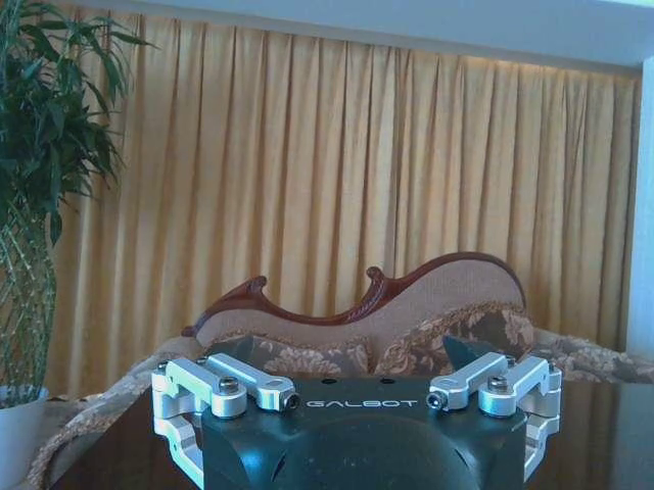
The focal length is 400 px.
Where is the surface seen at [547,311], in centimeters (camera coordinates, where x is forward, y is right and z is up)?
(262.2, 143.4, -40.3)

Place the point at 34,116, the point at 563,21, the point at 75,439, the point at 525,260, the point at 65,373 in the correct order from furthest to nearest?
the point at 525,260
the point at 65,373
the point at 563,21
the point at 34,116
the point at 75,439

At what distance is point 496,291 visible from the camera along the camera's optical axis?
1986 millimetres

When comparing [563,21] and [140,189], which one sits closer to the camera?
[563,21]

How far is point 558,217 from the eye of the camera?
2640mm

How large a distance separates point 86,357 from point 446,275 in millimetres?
2077

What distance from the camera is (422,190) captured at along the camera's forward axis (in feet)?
8.49

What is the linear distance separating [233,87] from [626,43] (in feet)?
7.21

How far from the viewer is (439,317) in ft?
5.87

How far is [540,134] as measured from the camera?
2.67 metres

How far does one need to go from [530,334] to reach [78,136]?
6.965 feet

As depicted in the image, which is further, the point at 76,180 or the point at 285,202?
the point at 285,202

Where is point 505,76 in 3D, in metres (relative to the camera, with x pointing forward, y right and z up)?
(2.637, 1.168, 1.153)

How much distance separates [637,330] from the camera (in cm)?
221.1

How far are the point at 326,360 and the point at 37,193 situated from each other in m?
1.38

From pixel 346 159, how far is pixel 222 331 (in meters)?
1.29

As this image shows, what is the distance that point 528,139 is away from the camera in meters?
2.65

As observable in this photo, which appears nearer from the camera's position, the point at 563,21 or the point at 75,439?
the point at 75,439

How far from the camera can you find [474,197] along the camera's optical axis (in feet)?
8.57

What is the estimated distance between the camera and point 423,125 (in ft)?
8.43

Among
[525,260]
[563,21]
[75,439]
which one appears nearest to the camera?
[75,439]

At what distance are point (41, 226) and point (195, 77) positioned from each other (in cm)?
122.3

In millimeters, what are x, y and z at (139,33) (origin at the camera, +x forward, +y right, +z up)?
(2300, -1088, 1254)
